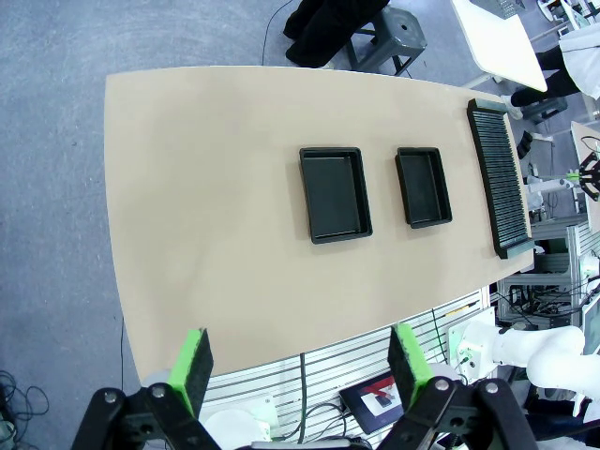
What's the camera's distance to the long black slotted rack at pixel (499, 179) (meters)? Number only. 0.893
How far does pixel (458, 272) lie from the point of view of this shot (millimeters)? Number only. 823
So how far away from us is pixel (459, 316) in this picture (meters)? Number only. 0.990
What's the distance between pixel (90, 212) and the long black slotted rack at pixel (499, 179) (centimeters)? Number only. 153.7
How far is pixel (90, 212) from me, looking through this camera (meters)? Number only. 1.244
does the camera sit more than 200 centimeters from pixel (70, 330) no
